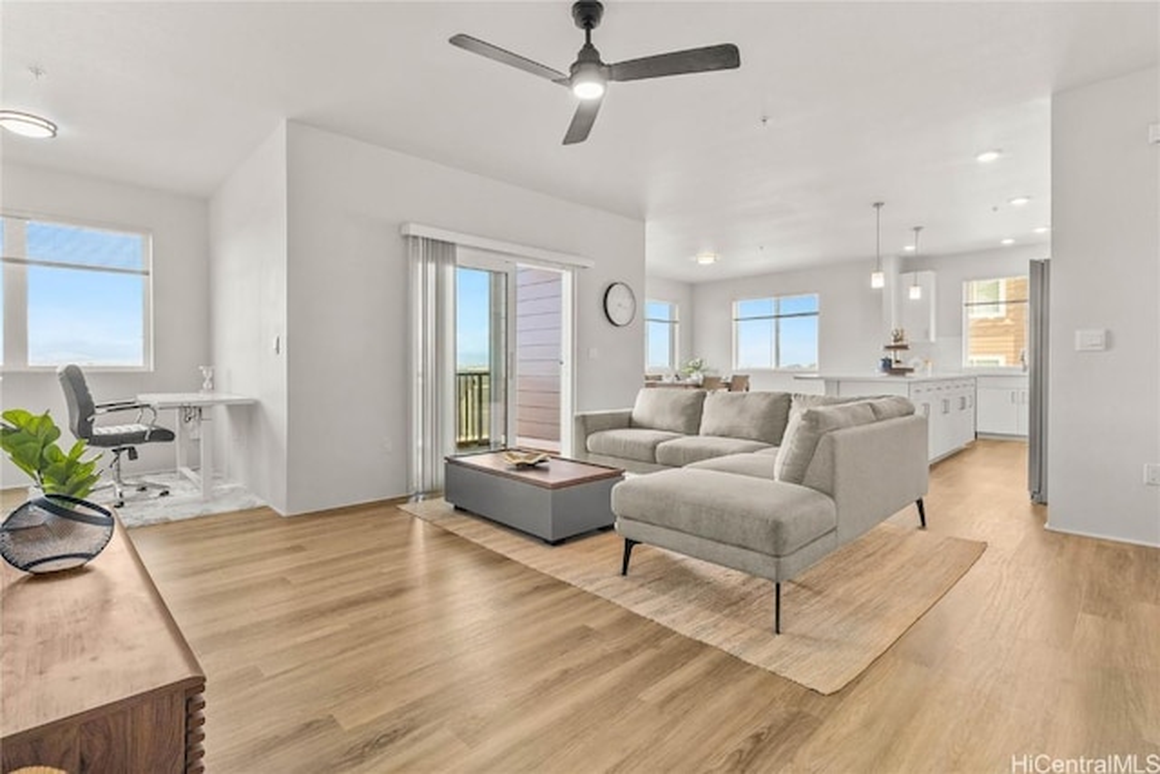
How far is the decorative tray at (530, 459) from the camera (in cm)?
393.3
